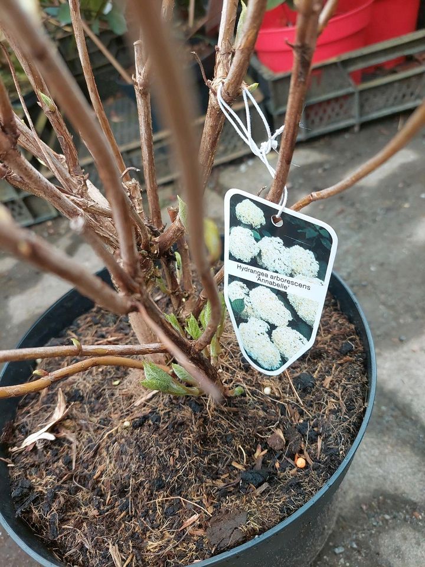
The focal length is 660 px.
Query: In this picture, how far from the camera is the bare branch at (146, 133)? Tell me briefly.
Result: Depth: 47.3 cm.
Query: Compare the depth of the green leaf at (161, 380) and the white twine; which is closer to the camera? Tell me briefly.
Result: the white twine
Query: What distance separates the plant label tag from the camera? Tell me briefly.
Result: It's 43.3 cm away.
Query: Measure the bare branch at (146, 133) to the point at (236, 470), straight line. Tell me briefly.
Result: approx 25.7 cm
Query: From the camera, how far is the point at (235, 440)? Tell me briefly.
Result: 50.6 cm.
